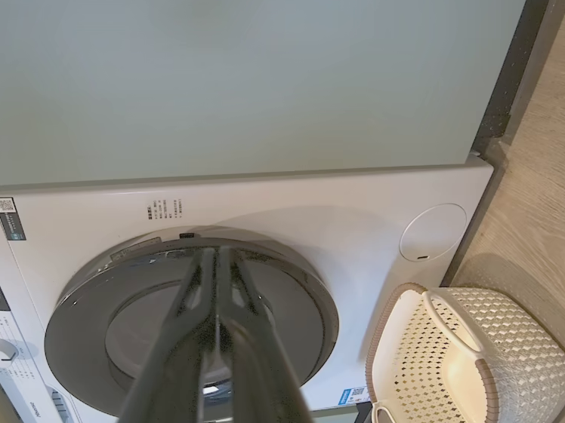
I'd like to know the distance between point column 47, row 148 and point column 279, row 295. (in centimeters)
37 cm
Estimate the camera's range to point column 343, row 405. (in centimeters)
86 cm
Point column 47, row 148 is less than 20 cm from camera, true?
no
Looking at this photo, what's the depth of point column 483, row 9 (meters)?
0.44 m
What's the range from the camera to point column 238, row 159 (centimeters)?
45 cm
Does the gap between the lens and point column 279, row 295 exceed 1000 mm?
no
